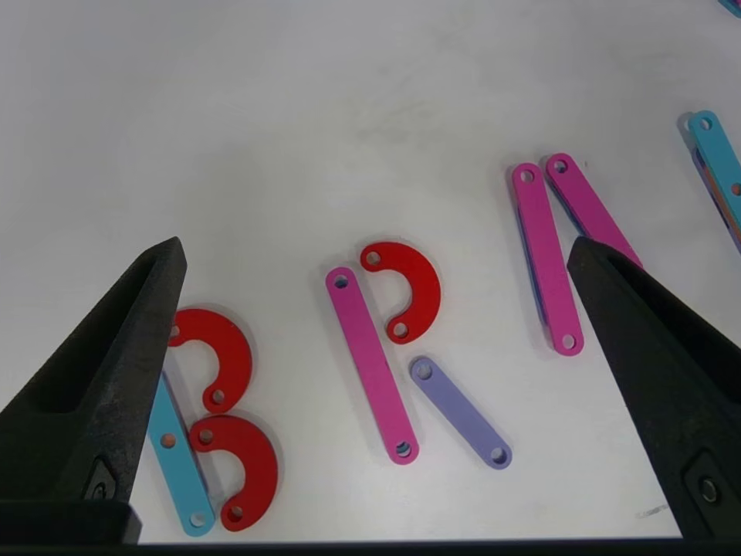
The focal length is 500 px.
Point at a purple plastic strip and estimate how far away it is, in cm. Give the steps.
Position in the image: (455, 406)
Edges: (413, 359), (507, 465)
Size in pixels = √((507 - 413)² + (465 - 359)²) = 142 px
Physical size ≈ 9.0 cm
Distance = focal length · physical size / size in pixels = 500 · 9.0 / 142 = 31.7 cm
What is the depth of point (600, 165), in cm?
34.8
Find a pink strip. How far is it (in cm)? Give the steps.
Position in the image: (399, 441)
Edges: (336, 268), (407, 462)
Size in pixels = √((407 - 336)² + (462 - 268)²) = 207 px
Physical size ≈ 13.0 cm
Distance = focal length · physical size / size in pixels = 500 · 13.0 / 207 = 31.4 cm
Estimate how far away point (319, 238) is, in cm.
33.5
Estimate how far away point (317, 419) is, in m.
0.320
